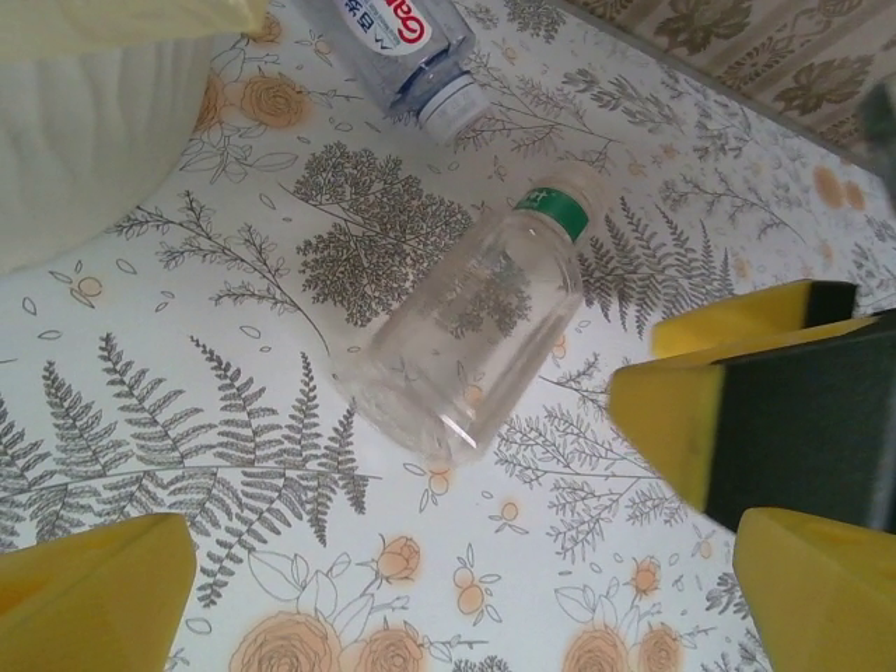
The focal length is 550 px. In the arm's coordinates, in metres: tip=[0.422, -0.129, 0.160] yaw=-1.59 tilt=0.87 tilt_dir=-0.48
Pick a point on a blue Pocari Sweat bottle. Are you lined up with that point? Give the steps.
Blue Pocari Sweat bottle: at (406, 48)
Where the gripper would land if it went straight down: (294, 520)
Gap right in the image ≈ 0.026 m
Gap up in the image ≈ 0.205 m
Image right, in the arm's axes = (cos(yaw), sin(yaw)) = (cos(-1.59), sin(-1.59)) = (-0.019, -1.000)
Image up, in the arm's axes = (-sin(yaw), cos(yaw)) = (1.000, -0.019)
Move = gap right * image right + gap up * image up = 0.026 * (-0.019, -1.000) + 0.205 * (1.000, -0.019) = (0.205, -0.030) m
Goal = tip + move = (0.422, -0.129) + (0.205, -0.030) = (0.627, -0.159) m
Length of the move = sqrt(0.205^2 + (-0.030)^2) = 0.207 m
Lined up (within 0.02 m)? 0.207 >= 0.02, so no
